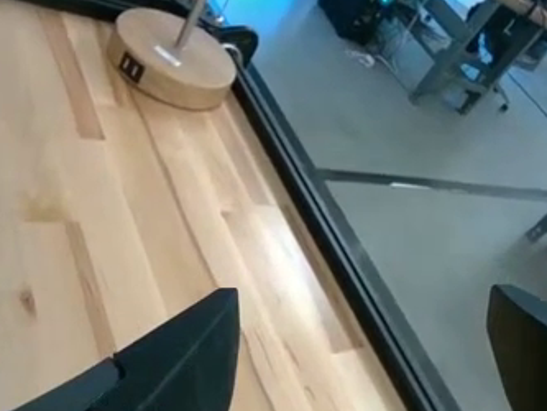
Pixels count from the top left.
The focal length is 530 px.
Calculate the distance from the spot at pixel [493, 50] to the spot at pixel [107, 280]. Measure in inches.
Approximately 144.0 in
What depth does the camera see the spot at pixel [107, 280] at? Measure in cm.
Approximately 40.7 cm
